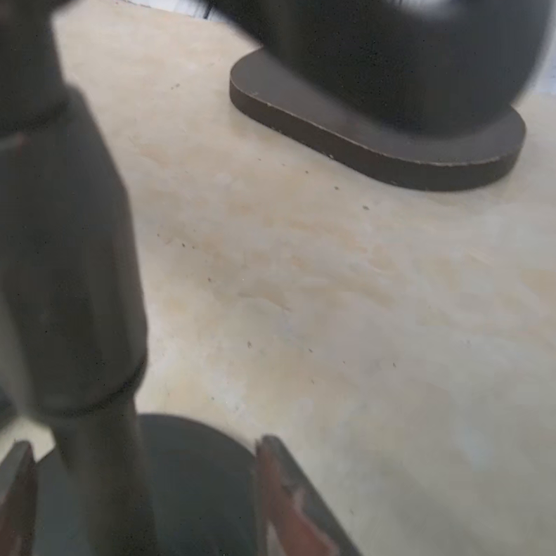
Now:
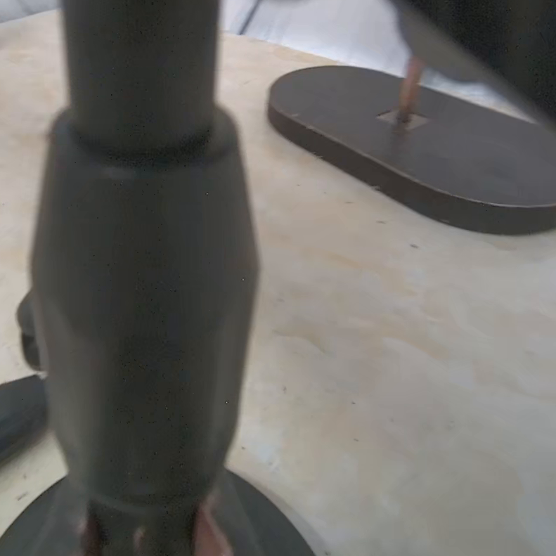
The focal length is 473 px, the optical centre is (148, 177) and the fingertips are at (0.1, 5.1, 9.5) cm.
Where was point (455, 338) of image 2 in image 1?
[400, 286]
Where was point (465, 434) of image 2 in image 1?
[408, 368]
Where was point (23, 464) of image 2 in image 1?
[13, 430]
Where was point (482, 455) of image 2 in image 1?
[422, 384]
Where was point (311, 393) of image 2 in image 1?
[272, 345]
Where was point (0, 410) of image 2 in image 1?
out of view
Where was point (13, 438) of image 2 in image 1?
[2, 406]
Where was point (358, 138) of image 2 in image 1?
[312, 112]
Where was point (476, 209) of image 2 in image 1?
[419, 169]
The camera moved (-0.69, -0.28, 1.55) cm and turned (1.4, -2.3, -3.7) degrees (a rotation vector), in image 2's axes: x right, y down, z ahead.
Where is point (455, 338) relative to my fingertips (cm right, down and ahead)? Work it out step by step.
Same point in image 1: (400, 286)
Lens distortion: small
Without the rotation = (400, 286) rotated by (-1.4, 2.3, 3.7) degrees = (418, 318)
Disparity in x = 418 - 455 = -37 px
Pixels from centre = 418 - 148 = 270 px
Depth = (focal length * move right - pixels from centre * move ahead) / disparity = (473 * (-0.69) - 270 * 1.55) / (-37) = (-326.37 - 418.5) / (-37) = -744.87 / (-37) = 20.1 cm
Right of the camera ≈ 13.1 cm
Down from the camera ≈ 6.3 cm
From the fingertips = (right, down, depth) - fingertips = (13.1, 6.3, 20.1) - (0.1, 5.1, 9.5) = (13.0, 1.2, 10.6) cm
Between the fingers? no
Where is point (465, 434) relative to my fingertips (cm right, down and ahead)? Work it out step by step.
Same point in image 1: (408, 368)
Lens distortion: small
Without the rotation = (408, 368) rotated by (-1.4, 2.3, 3.7) degrees = (422, 404)
Disparity in x = 422 - 465 = -43 px
Pixels from centre = 422 - 148 = 274 px
Depth = (focal length * move right - pixels from centre * move ahead) / disparity = (473 * (-0.69) - 274 * 1.55) / (-43) = (-326.37 - 424.7) / (-43) = -751.07 / (-43) = 17.5 cm
Right of the camera ≈ 11.8 cm
Down from the camera ≈ 8.8 cm
From the fingertips = (right, down, depth) - fingertips = (11.8, 8.8, 17.5) - (0.1, 5.1, 9.5) = (11.7, 3.7, 8.0) cm
Between the fingers? no
